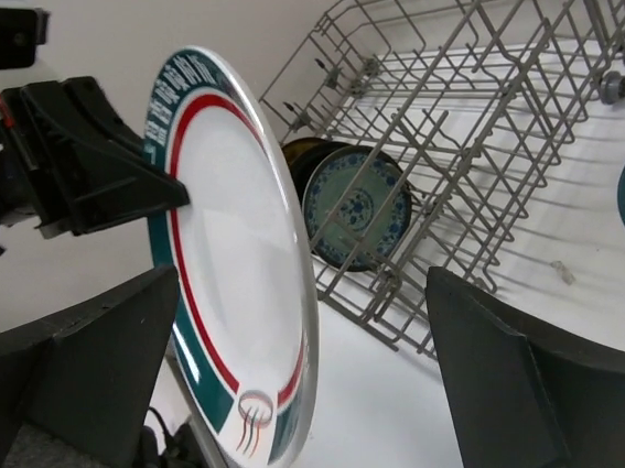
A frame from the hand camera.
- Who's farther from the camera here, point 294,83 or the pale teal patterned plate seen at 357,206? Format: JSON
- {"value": "point 294,83"}
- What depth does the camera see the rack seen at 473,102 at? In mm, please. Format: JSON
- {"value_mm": 612}
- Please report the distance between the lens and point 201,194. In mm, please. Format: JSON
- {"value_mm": 248}
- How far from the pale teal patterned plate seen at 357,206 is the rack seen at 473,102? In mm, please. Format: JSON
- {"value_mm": 253}
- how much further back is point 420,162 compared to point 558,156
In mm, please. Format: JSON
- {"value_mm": 138}
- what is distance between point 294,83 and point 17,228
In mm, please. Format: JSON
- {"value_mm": 508}
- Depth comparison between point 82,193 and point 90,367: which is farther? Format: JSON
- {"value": "point 82,193"}
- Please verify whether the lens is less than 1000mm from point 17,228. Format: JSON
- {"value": true}
